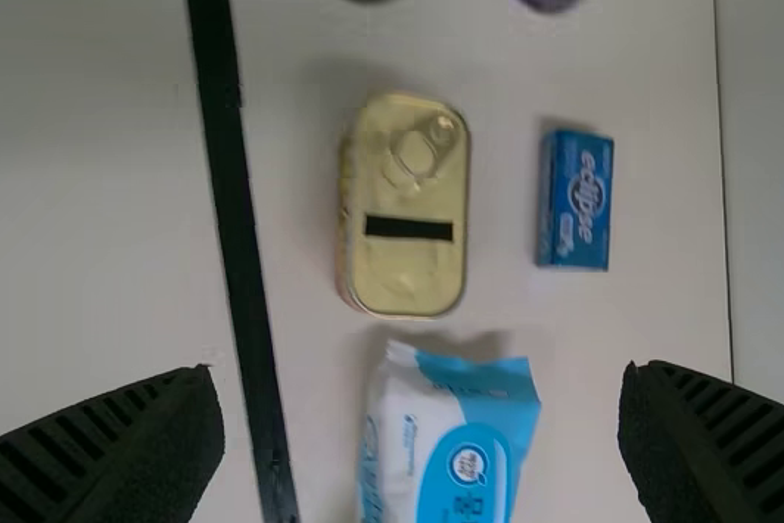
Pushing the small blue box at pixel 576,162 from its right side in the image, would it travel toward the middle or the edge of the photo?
the middle
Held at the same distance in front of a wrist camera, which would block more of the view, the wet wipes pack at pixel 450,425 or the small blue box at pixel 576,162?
the wet wipes pack
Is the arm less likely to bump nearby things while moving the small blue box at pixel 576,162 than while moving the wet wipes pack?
yes
